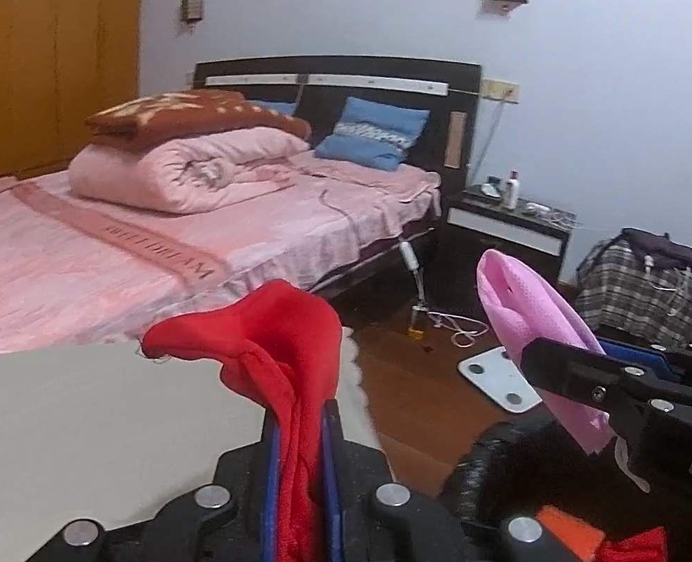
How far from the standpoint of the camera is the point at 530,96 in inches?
63.48

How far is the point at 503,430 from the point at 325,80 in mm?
2088

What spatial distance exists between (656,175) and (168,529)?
197.0 cm

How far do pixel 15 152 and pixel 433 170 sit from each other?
283.0cm

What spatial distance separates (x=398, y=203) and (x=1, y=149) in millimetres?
2774

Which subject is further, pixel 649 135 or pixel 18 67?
pixel 18 67

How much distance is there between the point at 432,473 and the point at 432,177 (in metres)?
1.29

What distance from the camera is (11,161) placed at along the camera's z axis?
231.5 centimetres

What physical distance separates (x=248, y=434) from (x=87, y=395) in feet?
0.64

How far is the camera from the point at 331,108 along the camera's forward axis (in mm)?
2089

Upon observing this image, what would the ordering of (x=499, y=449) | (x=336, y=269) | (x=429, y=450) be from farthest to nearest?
(x=336, y=269)
(x=429, y=450)
(x=499, y=449)

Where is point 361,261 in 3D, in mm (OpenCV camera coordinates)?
(50, -63, 1398)

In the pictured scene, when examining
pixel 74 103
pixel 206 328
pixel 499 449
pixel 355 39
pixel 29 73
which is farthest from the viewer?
pixel 74 103

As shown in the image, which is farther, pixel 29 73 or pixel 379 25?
pixel 29 73

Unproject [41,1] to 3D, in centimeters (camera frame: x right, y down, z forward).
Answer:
(-211.2, -210.8, 201.4)

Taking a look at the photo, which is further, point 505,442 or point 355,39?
point 355,39

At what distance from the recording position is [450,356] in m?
1.44

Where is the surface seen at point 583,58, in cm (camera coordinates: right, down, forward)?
(102.3, -94.0, 143.0)

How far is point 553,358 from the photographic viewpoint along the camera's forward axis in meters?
0.14

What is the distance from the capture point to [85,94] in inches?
104.45

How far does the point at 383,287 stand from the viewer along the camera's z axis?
1.54 meters

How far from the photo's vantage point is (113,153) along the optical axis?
3.807 ft

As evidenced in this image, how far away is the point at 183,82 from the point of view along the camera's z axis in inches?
107.22
